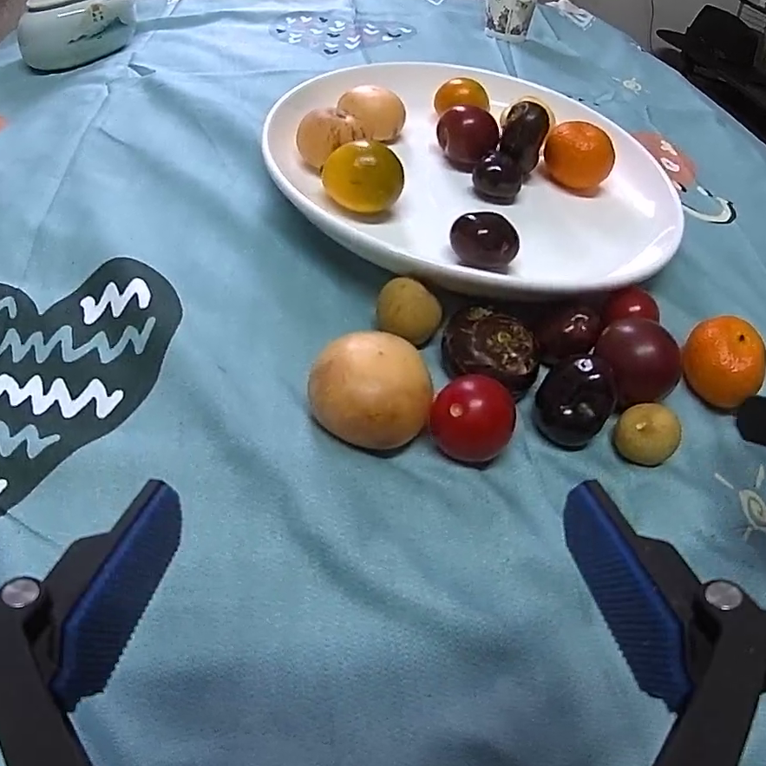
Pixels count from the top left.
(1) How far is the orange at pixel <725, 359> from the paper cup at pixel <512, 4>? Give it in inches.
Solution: 20.5 inches
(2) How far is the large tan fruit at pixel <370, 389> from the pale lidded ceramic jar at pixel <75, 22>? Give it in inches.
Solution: 19.6 inches
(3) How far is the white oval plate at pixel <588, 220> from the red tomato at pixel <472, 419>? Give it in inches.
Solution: 7.3 inches
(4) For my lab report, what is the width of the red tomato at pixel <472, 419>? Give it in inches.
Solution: 1.2 inches
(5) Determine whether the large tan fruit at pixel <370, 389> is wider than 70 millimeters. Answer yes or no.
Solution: no
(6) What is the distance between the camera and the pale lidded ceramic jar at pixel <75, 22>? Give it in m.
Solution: 0.403 meters
